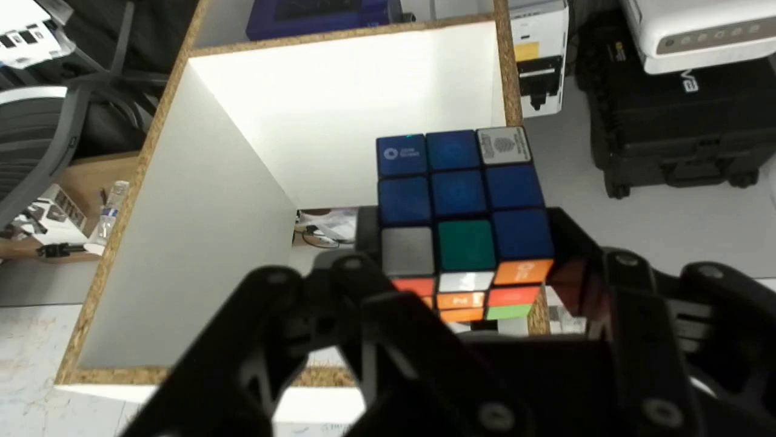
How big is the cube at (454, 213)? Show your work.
Physical size ≈ 7.1 cm
Edges: (448, 132), (462, 321)
Apparent size = sqrt((462 - 448)^2 + (321 - 132)^2) = 190 px
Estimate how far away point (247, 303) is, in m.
0.103
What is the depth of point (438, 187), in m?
0.156
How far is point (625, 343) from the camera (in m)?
0.084
